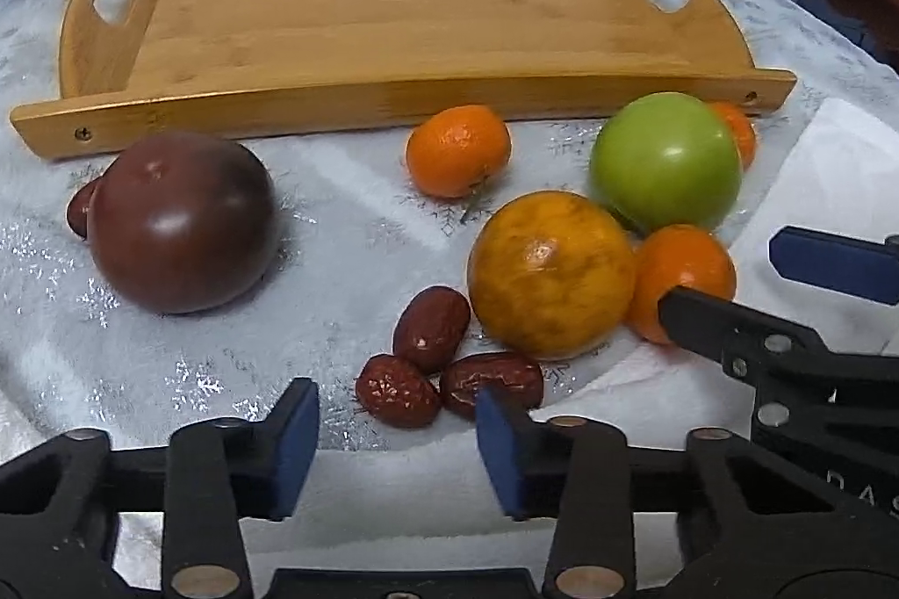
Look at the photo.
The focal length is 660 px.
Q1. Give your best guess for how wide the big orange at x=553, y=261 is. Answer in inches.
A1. 2.0

